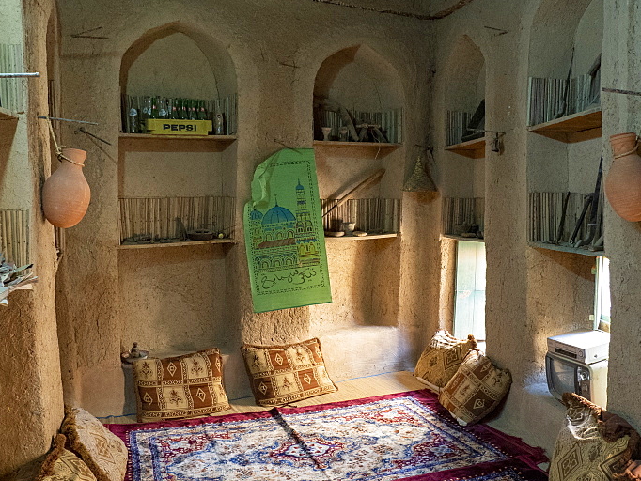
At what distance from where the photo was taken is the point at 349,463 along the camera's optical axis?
4.19 meters

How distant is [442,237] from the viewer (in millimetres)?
6012

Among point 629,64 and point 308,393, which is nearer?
point 629,64

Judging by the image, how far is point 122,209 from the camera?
18.1 feet

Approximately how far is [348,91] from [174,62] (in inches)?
66.5

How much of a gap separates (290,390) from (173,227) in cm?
175

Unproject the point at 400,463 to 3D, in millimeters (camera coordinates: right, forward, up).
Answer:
(534, 4182, -1483)

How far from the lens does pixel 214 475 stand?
4.04 meters

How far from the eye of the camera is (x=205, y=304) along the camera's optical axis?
594cm

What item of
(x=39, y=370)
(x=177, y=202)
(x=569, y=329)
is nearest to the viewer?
(x=39, y=370)

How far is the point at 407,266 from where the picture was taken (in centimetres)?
616

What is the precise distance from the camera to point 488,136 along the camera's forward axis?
5086 millimetres

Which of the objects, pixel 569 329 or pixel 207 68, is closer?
pixel 569 329

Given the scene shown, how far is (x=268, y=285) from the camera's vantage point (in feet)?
18.2

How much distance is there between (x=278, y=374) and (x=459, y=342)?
1633mm

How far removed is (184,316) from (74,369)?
117 cm

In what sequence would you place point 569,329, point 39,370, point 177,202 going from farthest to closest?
point 177,202, point 569,329, point 39,370

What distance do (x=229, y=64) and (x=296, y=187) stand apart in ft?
3.80

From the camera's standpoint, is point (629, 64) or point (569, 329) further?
point (569, 329)

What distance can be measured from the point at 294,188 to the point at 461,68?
1.92 meters

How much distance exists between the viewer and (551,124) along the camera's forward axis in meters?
4.38

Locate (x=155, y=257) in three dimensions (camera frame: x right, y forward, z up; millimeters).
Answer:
(-1449, 5733, -158)

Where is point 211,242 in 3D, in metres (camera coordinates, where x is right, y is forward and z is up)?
(-0.94, 5.57, -0.02)
